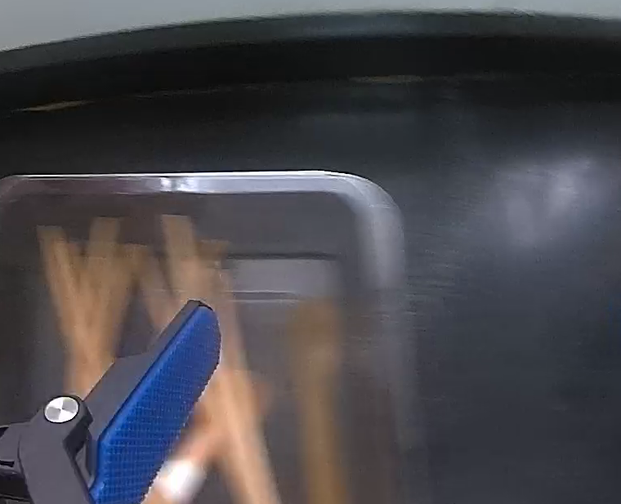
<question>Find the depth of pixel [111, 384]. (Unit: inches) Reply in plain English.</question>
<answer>In camera coordinates, pixel [111, 384] has a depth of 4in.</answer>
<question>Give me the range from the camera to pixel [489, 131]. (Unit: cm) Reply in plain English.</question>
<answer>The camera sees pixel [489, 131] at a depth of 27cm.</answer>
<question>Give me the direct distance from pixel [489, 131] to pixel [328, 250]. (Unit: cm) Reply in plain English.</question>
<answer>In the real scene, pixel [489, 131] and pixel [328, 250] are separated by 12cm, point to point.</answer>
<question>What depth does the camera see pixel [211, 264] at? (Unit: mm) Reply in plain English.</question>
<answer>Pixel [211, 264] appears at a camera distance of 246mm.</answer>
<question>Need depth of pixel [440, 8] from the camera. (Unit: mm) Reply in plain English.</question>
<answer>The distance between the lens and pixel [440, 8] is 253mm.</answer>
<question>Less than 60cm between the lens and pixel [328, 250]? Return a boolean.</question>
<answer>true</answer>
